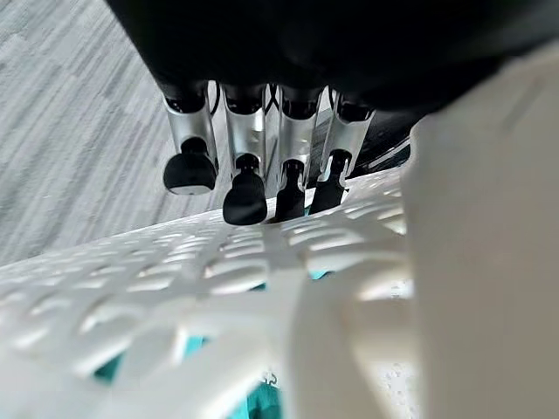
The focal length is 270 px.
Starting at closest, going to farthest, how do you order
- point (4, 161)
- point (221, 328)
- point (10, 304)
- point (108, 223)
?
point (221, 328) < point (10, 304) < point (4, 161) < point (108, 223)

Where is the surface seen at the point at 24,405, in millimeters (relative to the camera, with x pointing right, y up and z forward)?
(-71, -49, 72)

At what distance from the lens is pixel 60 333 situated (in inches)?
4.17

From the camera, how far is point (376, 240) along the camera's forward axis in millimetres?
73

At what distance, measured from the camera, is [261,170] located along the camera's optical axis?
134 mm

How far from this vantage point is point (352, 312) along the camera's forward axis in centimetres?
5.1

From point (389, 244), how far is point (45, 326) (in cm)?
14.1

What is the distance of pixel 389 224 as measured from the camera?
8.4 cm

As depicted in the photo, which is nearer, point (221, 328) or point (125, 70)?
point (221, 328)

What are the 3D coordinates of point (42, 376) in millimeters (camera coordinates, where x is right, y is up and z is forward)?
(-75, -47, 83)

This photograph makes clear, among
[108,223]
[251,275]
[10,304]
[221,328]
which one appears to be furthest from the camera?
[108,223]

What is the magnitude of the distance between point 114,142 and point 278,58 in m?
0.727

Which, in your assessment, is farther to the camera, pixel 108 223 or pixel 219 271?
pixel 108 223

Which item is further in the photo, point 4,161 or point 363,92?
point 4,161

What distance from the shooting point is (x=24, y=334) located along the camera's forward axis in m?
0.112

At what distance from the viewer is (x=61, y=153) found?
567 mm

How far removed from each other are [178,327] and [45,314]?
0.088 metres

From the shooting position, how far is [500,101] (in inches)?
3.11

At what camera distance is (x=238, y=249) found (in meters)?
0.130

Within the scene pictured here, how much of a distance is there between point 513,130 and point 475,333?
4.9cm

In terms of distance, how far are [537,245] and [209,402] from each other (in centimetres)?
8.8

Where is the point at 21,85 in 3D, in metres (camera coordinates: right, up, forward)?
(-0.525, 0.280, 0.530)

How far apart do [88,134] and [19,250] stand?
0.917ft
